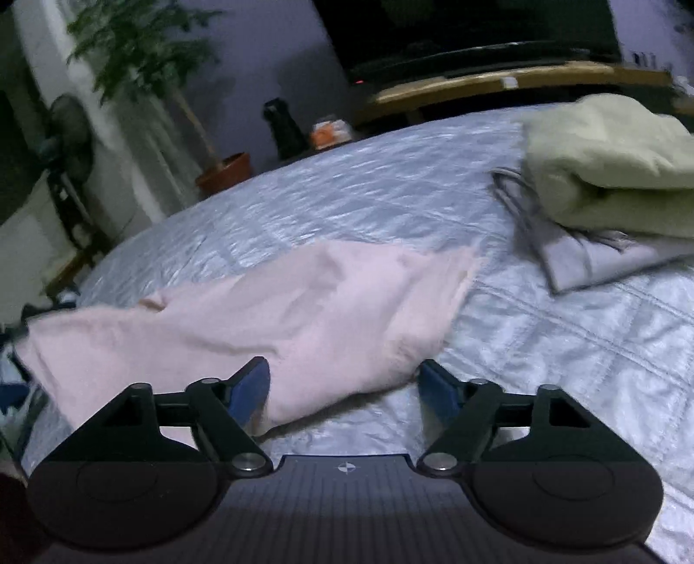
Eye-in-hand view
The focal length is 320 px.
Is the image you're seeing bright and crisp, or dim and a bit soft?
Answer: Dim and a bit soft
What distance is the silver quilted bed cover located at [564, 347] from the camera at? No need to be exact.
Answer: around 14 centimeters
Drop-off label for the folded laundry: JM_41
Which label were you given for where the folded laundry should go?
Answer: The folded laundry should go to JM_41.
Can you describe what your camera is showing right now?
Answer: My black gripper is in front of a loosely spread pink cloth, with folded fabric to the right and a potted plant and a dark screen in the background.
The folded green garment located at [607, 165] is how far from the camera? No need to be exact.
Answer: around 13 centimeters
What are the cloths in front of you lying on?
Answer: They are lying on a silvery-grey quilted bed cover.
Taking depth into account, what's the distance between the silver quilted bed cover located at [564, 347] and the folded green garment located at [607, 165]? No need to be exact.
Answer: around 11 centimeters
